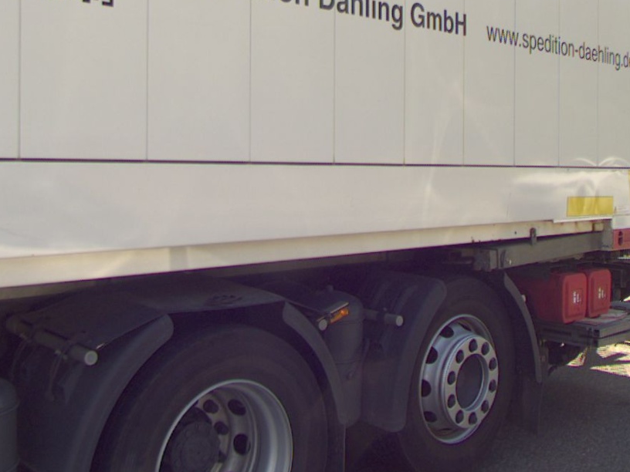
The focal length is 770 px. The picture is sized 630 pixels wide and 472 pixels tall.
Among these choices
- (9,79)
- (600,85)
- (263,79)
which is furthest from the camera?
(600,85)

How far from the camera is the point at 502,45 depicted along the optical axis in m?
3.63

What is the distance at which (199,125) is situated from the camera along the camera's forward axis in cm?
249

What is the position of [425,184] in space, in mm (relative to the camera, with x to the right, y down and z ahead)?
(473, -212, 3298)

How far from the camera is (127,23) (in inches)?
91.1

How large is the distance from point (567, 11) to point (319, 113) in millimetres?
1867

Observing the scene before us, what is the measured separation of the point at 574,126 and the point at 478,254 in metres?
0.84

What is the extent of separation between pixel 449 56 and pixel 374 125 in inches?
22.4

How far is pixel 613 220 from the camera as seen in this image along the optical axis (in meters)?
4.52

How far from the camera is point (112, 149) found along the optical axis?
7.50 feet

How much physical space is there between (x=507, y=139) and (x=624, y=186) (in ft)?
3.74

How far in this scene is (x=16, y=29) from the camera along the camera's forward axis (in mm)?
2080

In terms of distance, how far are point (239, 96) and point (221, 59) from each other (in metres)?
0.14

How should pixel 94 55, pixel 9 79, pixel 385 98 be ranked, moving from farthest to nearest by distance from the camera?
pixel 385 98
pixel 94 55
pixel 9 79

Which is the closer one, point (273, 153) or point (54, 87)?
point (54, 87)

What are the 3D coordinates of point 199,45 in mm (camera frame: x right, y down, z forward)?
(-384, -610, 2495)

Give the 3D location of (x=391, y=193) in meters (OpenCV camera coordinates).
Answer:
(0.31, -0.17, 3.17)

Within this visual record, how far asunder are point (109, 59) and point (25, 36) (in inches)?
10.0

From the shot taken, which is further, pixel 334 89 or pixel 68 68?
pixel 334 89

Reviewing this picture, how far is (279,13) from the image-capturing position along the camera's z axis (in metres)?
2.71

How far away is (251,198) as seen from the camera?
267 centimetres

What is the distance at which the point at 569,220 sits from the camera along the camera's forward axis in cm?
420

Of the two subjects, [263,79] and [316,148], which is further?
[316,148]
